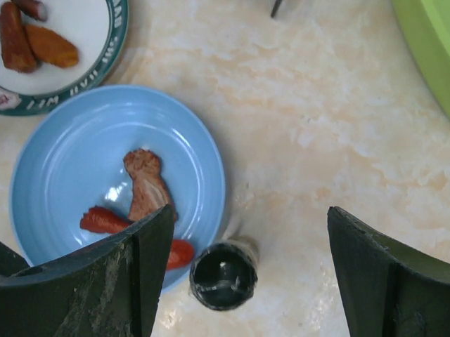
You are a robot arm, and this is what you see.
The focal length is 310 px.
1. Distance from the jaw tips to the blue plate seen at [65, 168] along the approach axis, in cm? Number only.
11.2
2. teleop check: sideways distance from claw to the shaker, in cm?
left: 1.6
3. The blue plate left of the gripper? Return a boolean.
True
